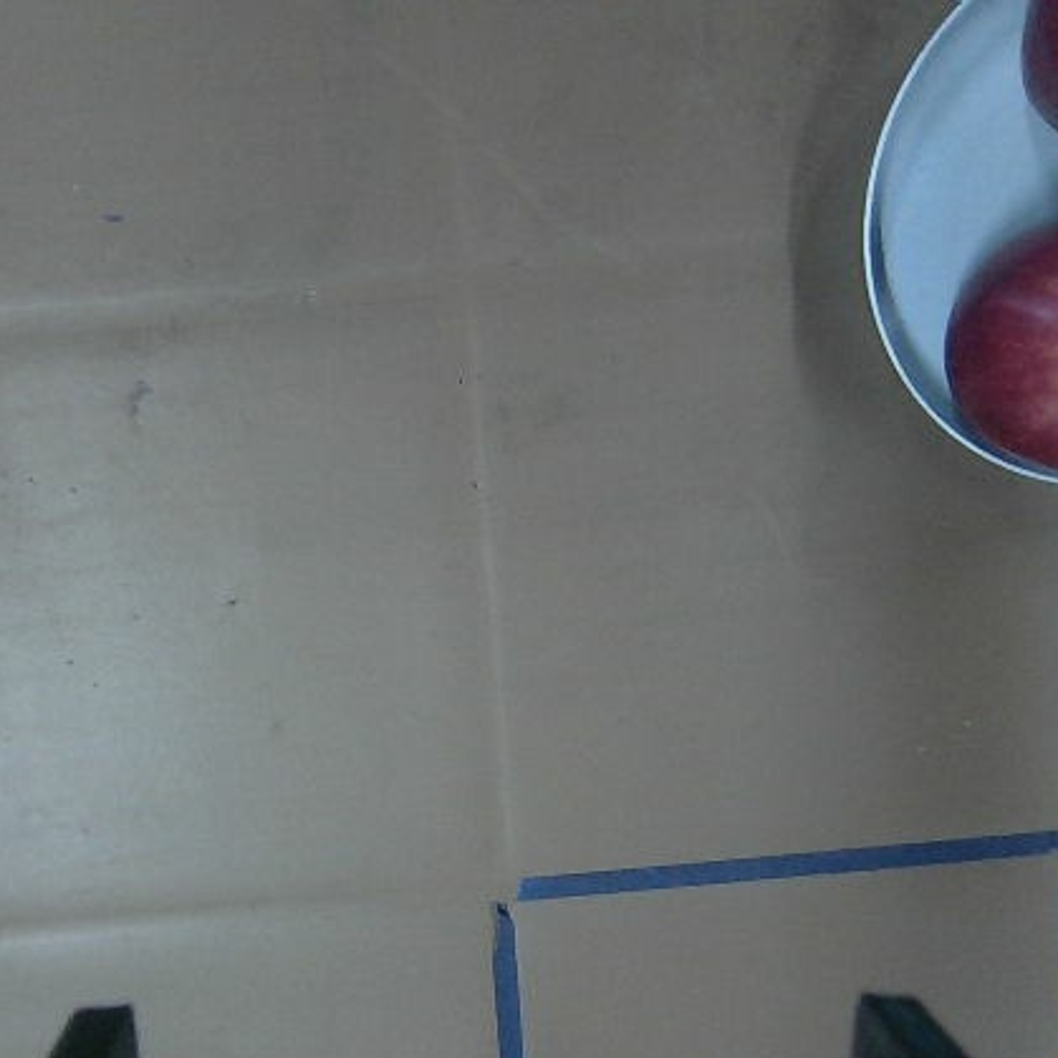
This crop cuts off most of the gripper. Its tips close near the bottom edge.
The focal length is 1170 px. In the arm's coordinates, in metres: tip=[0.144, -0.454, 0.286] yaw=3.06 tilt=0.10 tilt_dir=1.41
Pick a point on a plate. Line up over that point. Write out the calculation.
Plate: pixel (970, 165)
Going straight down, the gripper lands at: (441, 617)
Offset right in the image ≈ 0.183 m
Offset up in the image ≈ 0.157 m
Image right, in the arm's axes = (cos(yaw), sin(yaw)) = (cos(3.06), sin(3.06)) = (-0.997, 0.082)
Image up, in the arm's axes = (-sin(yaw), cos(yaw)) = (-0.082, -0.997)
Move = offset right * image right + offset up * image up = 0.183 * (-0.997, 0.082) + 0.157 * (-0.082, -0.997) = (-0.195, -0.142) m
New position = tip + move = (0.144, -0.454) + (-0.195, -0.142) = (-0.051, -0.596) m
Length of the move = sqrt((-0.195)^2 + (-0.142)^2) = 0.241 m
Lined up before moving (within 0.02 m)? 0.241 >= 0.02, so no
